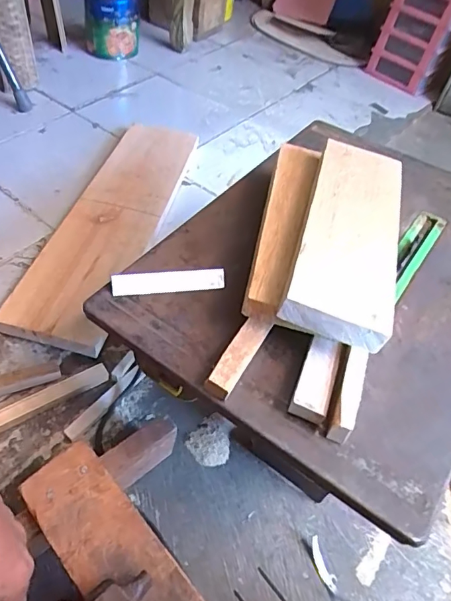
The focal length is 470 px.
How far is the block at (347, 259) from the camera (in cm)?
45.3
